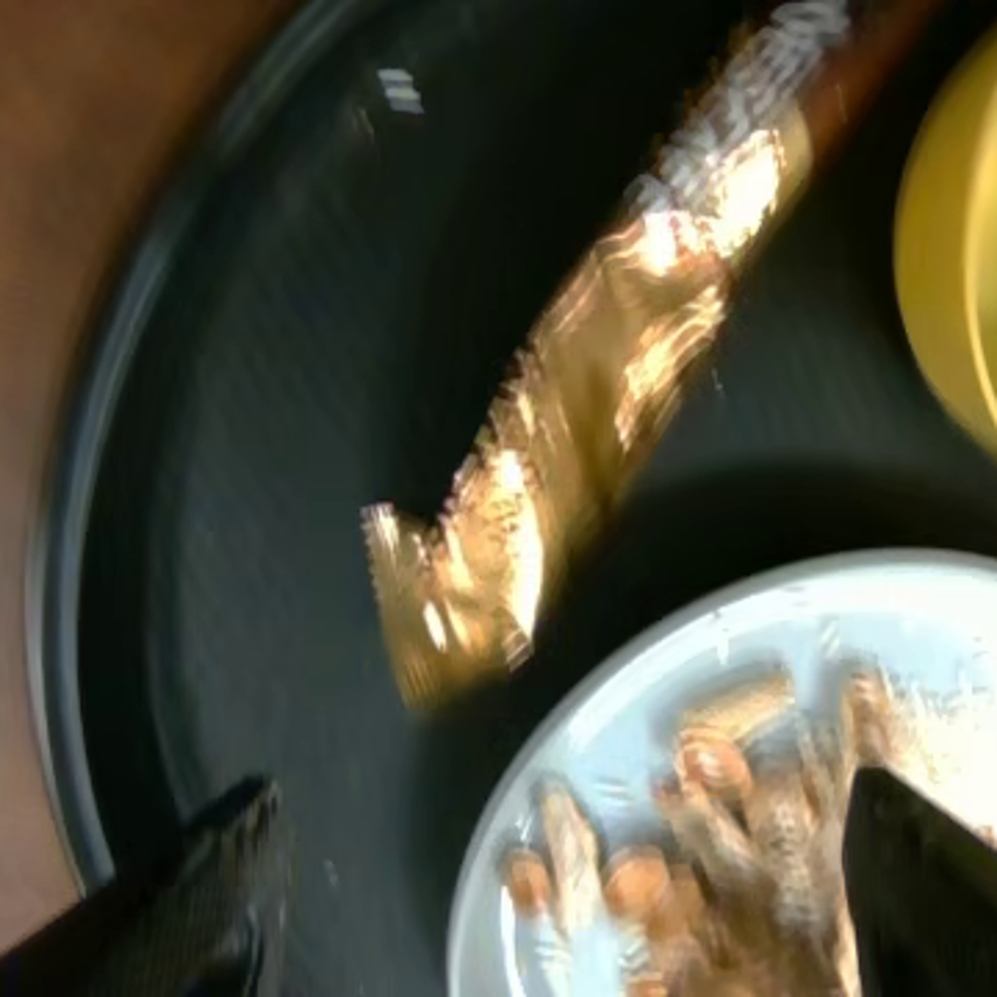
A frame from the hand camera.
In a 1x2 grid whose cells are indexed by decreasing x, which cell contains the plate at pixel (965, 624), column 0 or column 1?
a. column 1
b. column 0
b.
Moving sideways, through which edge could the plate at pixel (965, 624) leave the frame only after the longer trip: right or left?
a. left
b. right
a.
